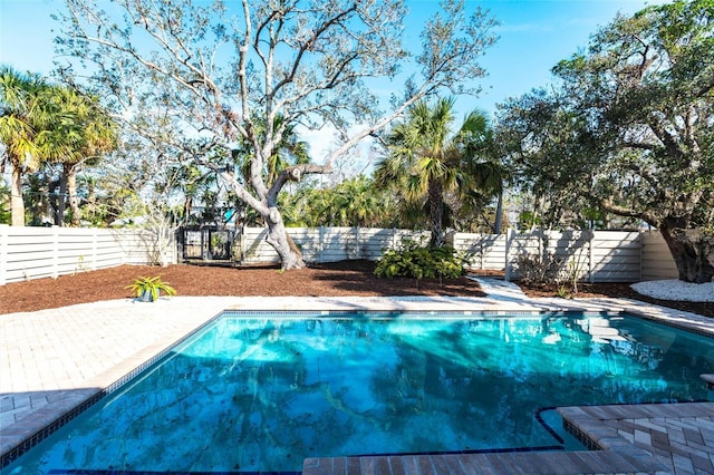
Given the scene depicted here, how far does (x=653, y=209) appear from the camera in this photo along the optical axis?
8898 mm

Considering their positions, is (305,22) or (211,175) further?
(211,175)

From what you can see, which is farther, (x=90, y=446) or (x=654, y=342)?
(x=654, y=342)

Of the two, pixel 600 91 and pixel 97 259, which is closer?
pixel 600 91

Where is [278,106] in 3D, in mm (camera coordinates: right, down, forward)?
(-2595, -4326, 12414)

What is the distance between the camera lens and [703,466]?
2.52 meters

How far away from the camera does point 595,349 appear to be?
5969mm

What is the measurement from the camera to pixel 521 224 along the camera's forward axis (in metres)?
17.6

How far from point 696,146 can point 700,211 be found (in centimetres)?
159

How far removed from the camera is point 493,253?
14.1 m

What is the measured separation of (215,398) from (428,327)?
418cm

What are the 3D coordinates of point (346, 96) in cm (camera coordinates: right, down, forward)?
(-40, -530, 1414)

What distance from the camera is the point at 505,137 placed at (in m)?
9.76

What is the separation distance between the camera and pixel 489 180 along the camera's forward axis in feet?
35.6

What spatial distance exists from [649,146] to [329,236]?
408 inches

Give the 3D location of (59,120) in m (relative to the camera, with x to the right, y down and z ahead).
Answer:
(-9.95, -3.90, 12.59)

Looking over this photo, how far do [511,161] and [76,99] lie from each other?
50.8ft

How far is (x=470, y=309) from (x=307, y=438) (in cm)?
539

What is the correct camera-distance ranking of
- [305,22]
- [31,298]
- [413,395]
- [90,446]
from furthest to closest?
1. [305,22]
2. [31,298]
3. [413,395]
4. [90,446]

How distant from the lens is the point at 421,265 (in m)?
11.5

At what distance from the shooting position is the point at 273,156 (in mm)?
14562

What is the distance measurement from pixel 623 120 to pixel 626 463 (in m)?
8.38

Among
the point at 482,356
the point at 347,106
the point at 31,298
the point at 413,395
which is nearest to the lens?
the point at 413,395
